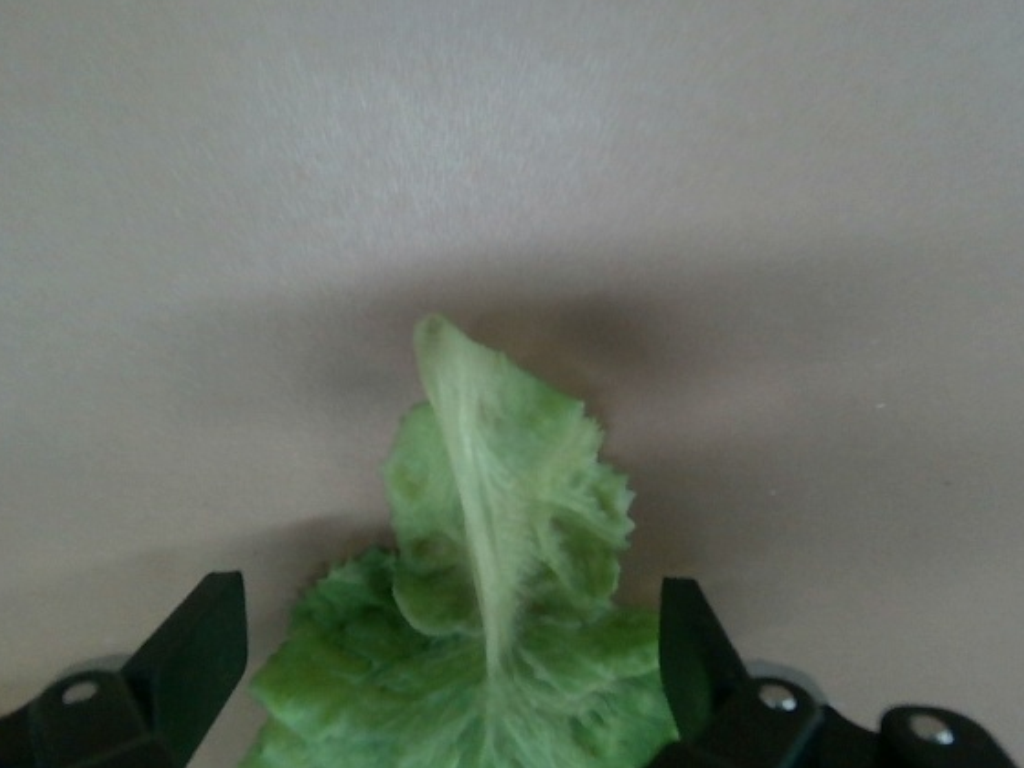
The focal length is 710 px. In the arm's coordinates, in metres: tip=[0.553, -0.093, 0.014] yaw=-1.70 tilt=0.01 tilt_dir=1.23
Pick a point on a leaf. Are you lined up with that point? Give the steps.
Leaf: pixel (492, 618)
Going straight down, the gripper lands at: (462, 573)
Gap right in the picture ≈ 0.008 m
Gap up in the picture ≈ -0.006 m
Picture right, in the arm's axes = (cos(yaw), sin(yaw)) = (cos(-1.70), sin(-1.70)) = (-0.129, -0.992)
Picture up, in the arm's axes = (-sin(yaw), cos(yaw)) = (0.992, -0.129)
Move = gap right * picture right + gap up * picture up = 0.008 * (-0.129, -0.992) + (-0.006) * (0.992, -0.129) = (-0.007, -0.007) m
Target = tip + move = (0.553, -0.093) + (-0.007, -0.007) = (0.546, -0.100) m
Length of the move = sqrt((-0.007)^2 + (-0.007)^2) = 0.010 m
Lined up (within 0.02 m)? 0.010 < 0.02, so yes
